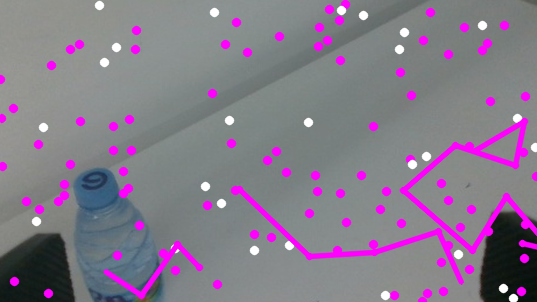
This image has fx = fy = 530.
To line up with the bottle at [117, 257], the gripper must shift left.
